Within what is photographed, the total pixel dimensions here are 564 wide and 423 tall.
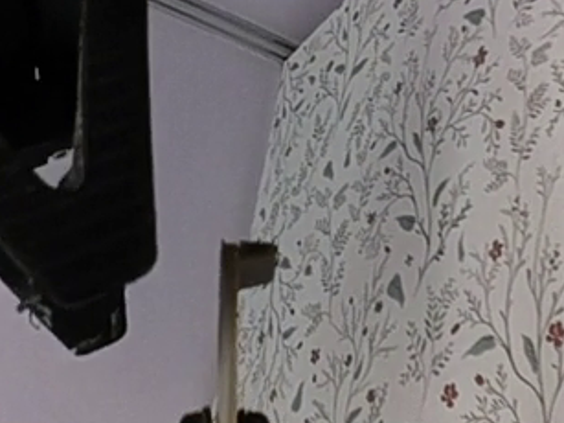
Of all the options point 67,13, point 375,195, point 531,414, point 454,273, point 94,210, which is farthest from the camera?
point 375,195

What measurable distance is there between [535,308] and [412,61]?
0.321m

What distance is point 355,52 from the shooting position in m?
0.747

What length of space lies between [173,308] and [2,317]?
221 millimetres

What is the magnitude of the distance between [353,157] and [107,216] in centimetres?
59.6

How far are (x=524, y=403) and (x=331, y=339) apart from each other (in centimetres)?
25.1

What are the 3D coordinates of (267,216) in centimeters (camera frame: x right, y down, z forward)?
(-1.9, 0.6, 83.3)

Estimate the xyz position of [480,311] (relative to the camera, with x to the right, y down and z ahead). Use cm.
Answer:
(13.8, 7.2, 42.0)

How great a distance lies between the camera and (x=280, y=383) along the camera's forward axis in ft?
2.105

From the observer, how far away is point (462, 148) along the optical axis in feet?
1.642

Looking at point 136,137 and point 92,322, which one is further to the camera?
point 92,322

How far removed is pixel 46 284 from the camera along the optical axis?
0.078 meters

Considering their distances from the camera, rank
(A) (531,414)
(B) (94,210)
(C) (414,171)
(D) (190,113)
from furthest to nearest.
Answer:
(D) (190,113) → (C) (414,171) → (A) (531,414) → (B) (94,210)

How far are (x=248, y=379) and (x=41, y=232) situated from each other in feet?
2.154

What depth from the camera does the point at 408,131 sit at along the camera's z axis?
0.583 metres

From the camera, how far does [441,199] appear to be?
0.504 meters

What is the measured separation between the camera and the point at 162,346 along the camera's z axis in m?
0.784

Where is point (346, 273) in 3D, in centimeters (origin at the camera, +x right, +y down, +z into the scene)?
(6.2, 6.0, 60.2)

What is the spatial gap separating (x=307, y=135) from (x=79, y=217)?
72.9 centimetres

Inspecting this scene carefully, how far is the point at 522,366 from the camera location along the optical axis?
369 millimetres

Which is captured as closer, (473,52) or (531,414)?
(531,414)

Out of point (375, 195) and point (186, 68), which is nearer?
point (375, 195)

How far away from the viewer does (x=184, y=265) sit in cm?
83.4
